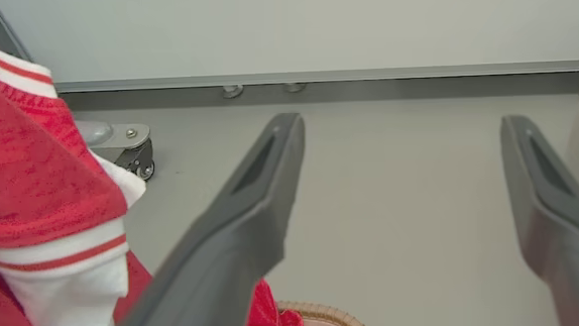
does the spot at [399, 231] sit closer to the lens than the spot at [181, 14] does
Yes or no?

yes

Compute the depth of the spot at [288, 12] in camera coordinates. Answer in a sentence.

In this image, the depth of the spot at [288, 12] is roughly 67.7 centimeters.

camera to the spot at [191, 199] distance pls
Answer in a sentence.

The distance between the lens and the spot at [191, 199] is 73.9 centimeters.

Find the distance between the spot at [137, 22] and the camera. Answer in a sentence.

From the lens, the spot at [137, 22] is about 74.7 centimeters away.

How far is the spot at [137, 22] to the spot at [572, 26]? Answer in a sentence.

The straight-line distance between the spot at [137, 22] and the spot at [572, 26] is 61.7 centimeters.

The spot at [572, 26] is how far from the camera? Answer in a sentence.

The camera depth at the spot at [572, 26] is 59.4 centimeters.

